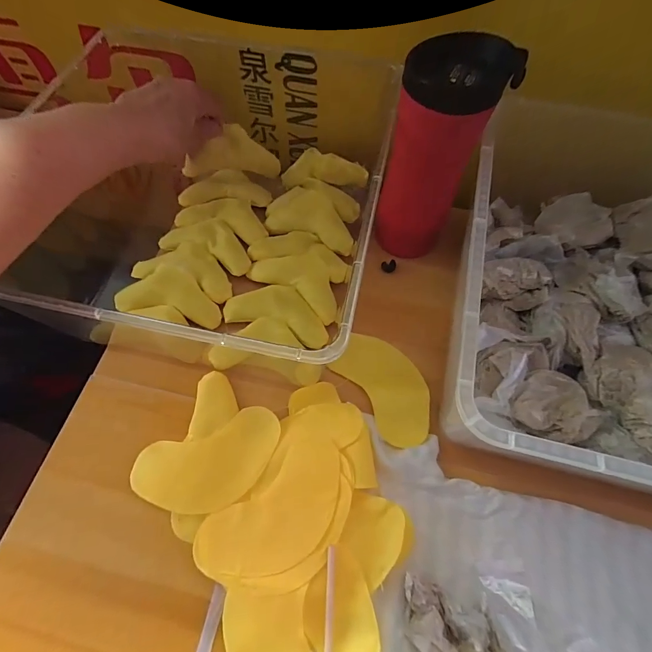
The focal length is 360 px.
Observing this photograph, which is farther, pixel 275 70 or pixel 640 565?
pixel 275 70

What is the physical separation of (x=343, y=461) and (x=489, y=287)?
0.626 feet

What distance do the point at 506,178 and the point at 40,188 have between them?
747 mm

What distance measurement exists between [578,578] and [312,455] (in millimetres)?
223

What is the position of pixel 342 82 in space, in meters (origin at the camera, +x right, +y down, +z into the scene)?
(0.018, -0.254, 0.378)

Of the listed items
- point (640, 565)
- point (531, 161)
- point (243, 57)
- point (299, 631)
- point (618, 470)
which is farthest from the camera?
point (531, 161)

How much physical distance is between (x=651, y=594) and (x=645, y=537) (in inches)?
1.52

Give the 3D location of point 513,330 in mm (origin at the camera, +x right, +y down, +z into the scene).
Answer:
(161, 4, 312)

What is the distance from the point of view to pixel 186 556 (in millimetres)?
284

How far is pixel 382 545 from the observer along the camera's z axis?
0.894 ft

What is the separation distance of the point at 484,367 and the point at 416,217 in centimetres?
16.4

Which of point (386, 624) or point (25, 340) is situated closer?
point (386, 624)

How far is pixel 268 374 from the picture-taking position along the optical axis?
34.6 centimetres

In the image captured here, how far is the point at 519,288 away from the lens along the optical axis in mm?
321

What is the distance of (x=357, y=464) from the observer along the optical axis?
0.960ft

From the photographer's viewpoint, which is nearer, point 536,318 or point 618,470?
point 618,470

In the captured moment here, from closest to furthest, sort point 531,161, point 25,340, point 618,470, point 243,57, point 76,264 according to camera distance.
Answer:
1. point 618,470
2. point 243,57
3. point 76,264
4. point 531,161
5. point 25,340

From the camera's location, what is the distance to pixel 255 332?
1.140ft

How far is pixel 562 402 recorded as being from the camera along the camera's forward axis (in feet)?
0.88

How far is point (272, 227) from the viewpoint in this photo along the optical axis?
0.41 m

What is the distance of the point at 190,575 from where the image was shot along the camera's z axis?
27.8cm

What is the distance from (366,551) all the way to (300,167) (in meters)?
0.38

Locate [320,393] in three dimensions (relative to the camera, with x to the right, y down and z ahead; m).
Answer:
(-0.005, 0.062, 0.336)
